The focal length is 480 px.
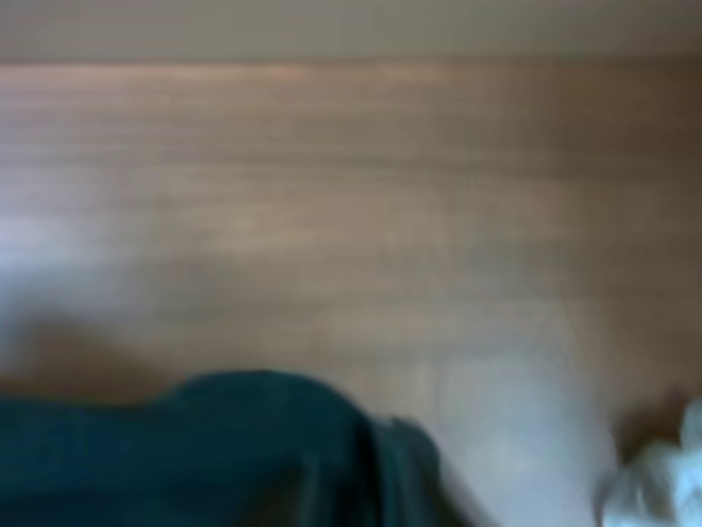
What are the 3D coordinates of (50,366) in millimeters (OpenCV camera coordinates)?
(-225, 77, 361)

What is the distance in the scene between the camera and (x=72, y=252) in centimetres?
38.5

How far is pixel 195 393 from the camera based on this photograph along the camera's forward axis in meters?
0.367

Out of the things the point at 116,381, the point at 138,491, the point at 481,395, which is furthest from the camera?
the point at 481,395

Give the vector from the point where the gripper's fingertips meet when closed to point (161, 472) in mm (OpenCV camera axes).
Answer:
(-136, 111, 241)

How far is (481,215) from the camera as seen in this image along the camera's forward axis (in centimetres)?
43.9

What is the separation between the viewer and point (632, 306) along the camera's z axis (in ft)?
1.426

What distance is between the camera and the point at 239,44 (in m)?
0.433

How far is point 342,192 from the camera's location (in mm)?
427

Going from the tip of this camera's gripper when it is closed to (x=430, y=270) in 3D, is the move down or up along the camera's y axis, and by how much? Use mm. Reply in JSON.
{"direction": "up", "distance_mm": 29}

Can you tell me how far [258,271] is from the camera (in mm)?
400

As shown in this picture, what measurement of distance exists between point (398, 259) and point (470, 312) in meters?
0.078

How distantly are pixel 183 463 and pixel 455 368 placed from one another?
222 mm

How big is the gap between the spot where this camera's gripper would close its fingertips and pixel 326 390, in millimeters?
294

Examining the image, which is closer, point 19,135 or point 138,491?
point 138,491

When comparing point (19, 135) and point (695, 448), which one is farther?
point (19, 135)

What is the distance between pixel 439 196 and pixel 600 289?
17.4cm

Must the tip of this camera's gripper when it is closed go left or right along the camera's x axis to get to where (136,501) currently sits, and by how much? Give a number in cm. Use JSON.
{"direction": "left", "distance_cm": 15.2}

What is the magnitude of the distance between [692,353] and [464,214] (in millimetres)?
252

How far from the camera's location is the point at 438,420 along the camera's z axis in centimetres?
38.6

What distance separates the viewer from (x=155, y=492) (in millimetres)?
335

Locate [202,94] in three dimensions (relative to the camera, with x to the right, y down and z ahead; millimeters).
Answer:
(-135, -154, 435)

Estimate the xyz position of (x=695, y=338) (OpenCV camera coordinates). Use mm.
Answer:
(327, 72, 435)

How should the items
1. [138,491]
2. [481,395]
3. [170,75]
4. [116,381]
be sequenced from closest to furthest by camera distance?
[138,491] → [116,381] → [481,395] → [170,75]

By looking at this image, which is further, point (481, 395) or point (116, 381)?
point (481, 395)

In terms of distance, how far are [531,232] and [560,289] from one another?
0.059 meters

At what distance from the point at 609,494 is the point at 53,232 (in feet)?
1.638
